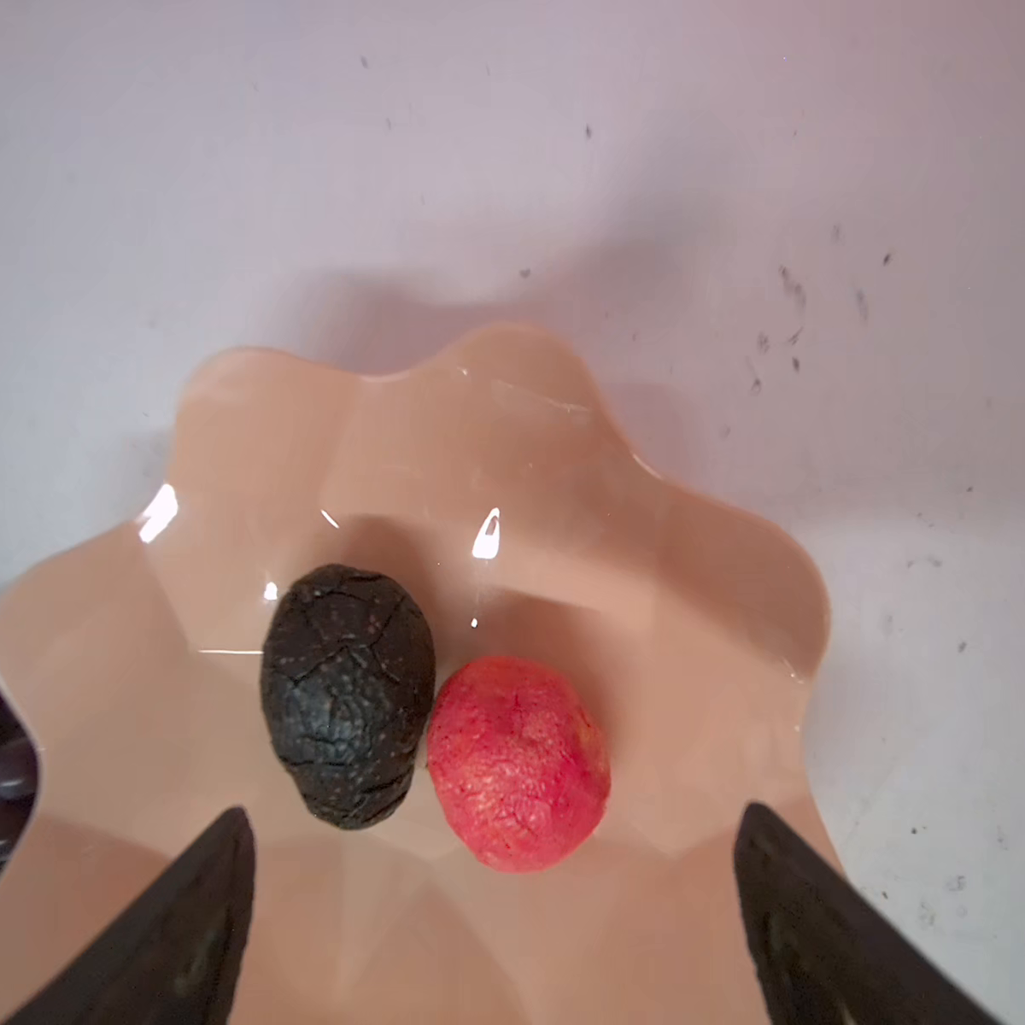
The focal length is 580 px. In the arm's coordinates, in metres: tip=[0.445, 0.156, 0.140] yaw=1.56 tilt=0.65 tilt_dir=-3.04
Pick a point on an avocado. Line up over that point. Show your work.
Avocado: at (346, 697)
Going straight down, the gripper lands at: (520, 749)
Error right in the picture: about -0.055 m
Error up in the picture: about 0.012 m
Picture right, in the arm's axes = (cos(yaw), sin(yaw)) = (cos(1.56), sin(1.56)) = (0.011, 1.000)
Picture up, in the arm's axes = (-sin(yaw), cos(yaw)) = (-1.000, 0.011)
Move = error right * picture right + error up * picture up = -0.055 * (0.011, 1.000) + 0.012 * (-1.000, 0.011) = (-0.013, -0.055) m
Goal = tip + move = (0.445, 0.156) + (-0.013, -0.055) = (0.432, 0.101) m
Distance to move = sqrt((-0.013)^2 + (-0.055)^2) = 0.057 m
Lined up before moving (within 0.02 m)? 0.057 >= 0.02, so no
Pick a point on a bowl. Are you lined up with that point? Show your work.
Bowl: at (498, 425)
Going straight down, the gripper lands at: (520, 749)
Error right in the picture: about -0.009 m
Error up in the picture: about 0.097 m
Picture right, in the arm's axes = (cos(yaw), sin(yaw)) = (cos(1.56), sin(1.56)) = (0.011, 1.000)
Picture up, in the arm's axes = (-sin(yaw), cos(yaw)) = (-1.000, 0.011)
Move = error right * picture right + error up * picture up = -0.009 * (0.011, 1.000) + 0.097 * (-1.000, 0.011) = (-0.097, -0.008) m
Goal = tip + move = (0.445, 0.156) + (-0.097, -0.008) = (0.348, 0.148) m
Distance to move = sqrt((-0.097)^2 + (-0.008)^2) = 0.097 m
Lined up (within 0.02 m)? 0.097 >= 0.02, so no
